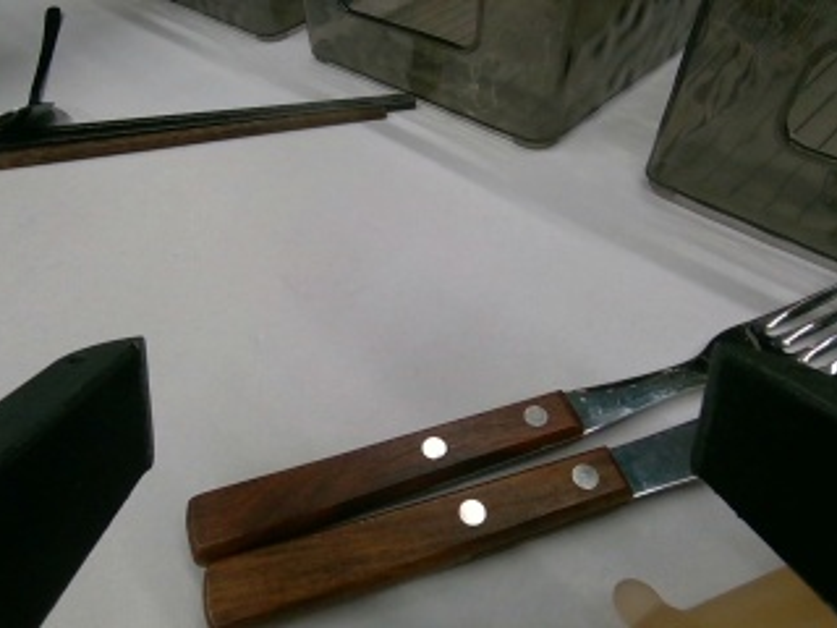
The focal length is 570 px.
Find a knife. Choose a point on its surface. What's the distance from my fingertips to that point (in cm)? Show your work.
Where the fingertips would meet: at (407, 347), depth ≈ 11.2 cm
Knife: at (396, 545), depth ≈ 12.3 cm
Forward = object depth - fingertip depth = 12.3 - 11.2 = 1.1 cm
Right of the fingertips ≈ -0.2 cm
Down from the fingertips ≈ 4.4 cm
Straight-line distance = √(forward² + right² + down²) = √(1.1² + (-0.2)² + 4.4²) = 4.5 cm
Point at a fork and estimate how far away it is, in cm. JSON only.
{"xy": [822, 331], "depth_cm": 15.1}
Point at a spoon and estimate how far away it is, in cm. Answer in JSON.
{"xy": [37, 113], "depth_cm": 28.2}
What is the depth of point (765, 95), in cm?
16.0
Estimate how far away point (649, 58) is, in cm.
24.5
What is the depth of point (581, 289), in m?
0.176
